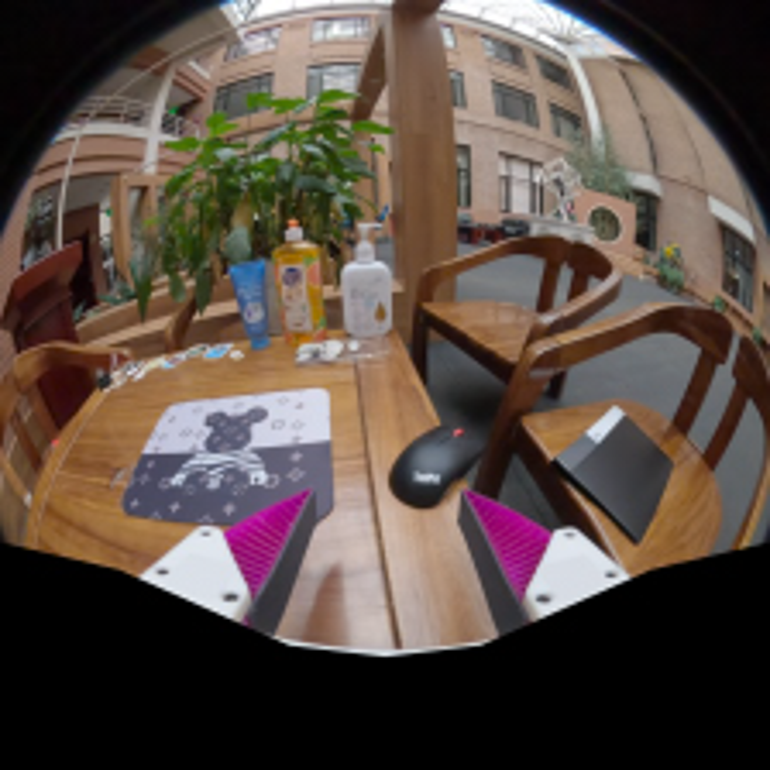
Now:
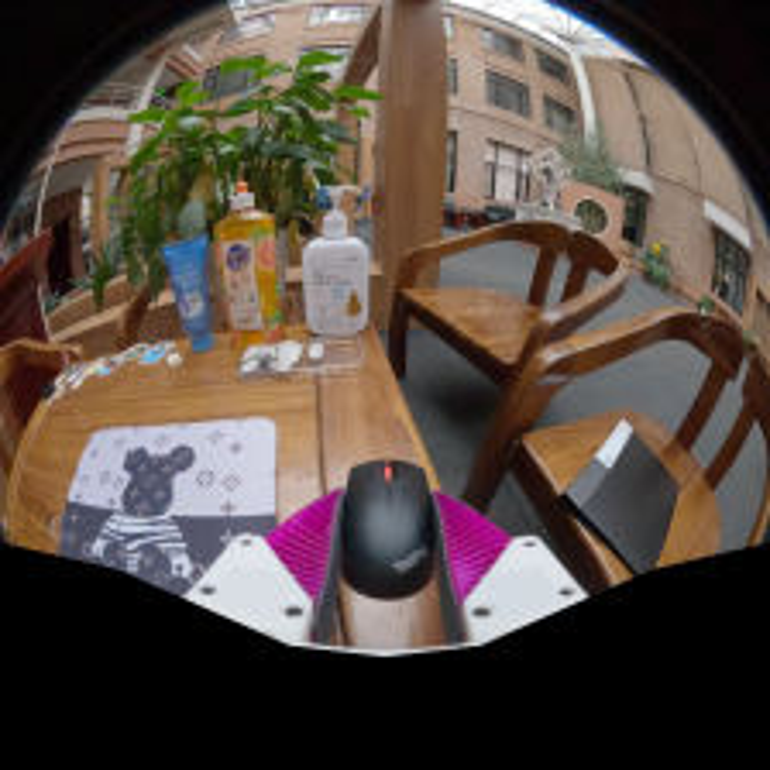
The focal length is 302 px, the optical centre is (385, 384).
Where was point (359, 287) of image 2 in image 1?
[384, 299]
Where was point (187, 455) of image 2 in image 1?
[261, 412]
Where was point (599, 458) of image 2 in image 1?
[589, 435]
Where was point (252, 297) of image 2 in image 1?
[304, 307]
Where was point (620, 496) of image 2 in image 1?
[608, 465]
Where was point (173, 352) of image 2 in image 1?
[235, 350]
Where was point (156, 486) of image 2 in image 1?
[236, 432]
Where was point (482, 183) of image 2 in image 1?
[498, 198]
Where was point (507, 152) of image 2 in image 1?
[519, 165]
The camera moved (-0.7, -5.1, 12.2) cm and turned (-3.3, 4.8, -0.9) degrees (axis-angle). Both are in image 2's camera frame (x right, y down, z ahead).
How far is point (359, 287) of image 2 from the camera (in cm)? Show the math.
In image 1: (384, 299)
Lens distortion: small
Corrected for the turn = (384, 299) rotated by (3.3, -4.8, 0.9) degrees = (360, 279)
Disparity in y = 279 - 287 = -8 px, too small to triangulate
Estimated depth: about 36.8 cm
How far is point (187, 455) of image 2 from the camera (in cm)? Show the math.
In image 1: (261, 412)
Lens distortion: too large to triangulate
Estimated depth: about 22.2 cm
